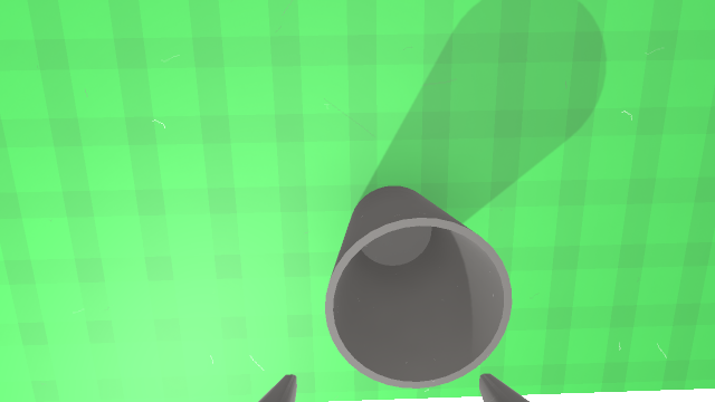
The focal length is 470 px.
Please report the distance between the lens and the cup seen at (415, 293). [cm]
Depth: 23.8 cm.
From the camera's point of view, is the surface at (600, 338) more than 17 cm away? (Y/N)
Y.
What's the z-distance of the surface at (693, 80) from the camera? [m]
Roughly 0.249 m from the viewpoint.
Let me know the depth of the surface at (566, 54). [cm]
I'd estimate 24.4 cm.
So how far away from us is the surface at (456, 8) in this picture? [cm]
I'd estimate 23.6 cm.
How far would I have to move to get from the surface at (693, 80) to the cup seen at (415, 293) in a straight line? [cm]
It comes to 18.5 cm.
